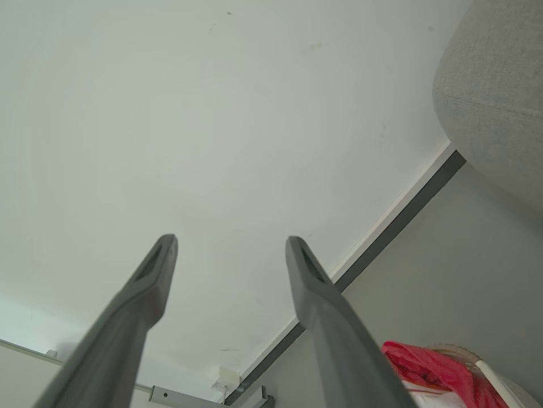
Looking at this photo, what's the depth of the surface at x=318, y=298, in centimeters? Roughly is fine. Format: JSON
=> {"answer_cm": 8}
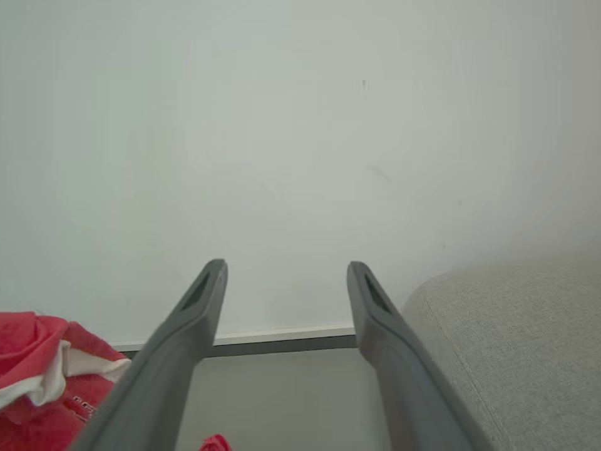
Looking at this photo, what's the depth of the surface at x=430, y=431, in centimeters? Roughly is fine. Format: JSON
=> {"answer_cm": 5}
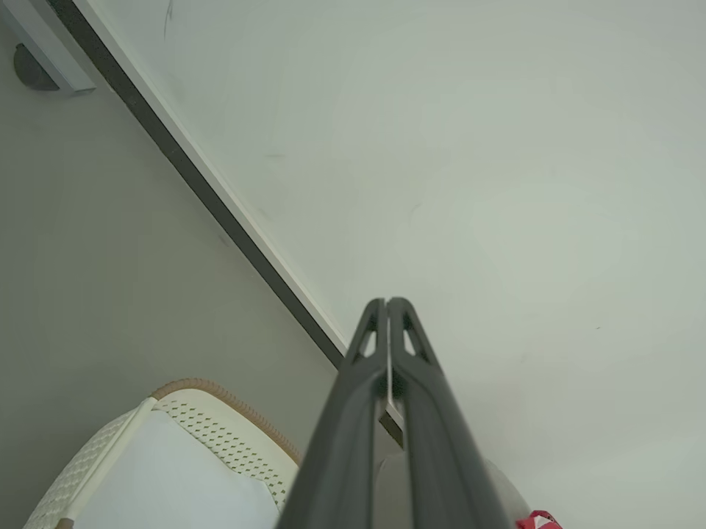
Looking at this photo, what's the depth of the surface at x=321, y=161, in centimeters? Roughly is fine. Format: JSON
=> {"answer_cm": 65}
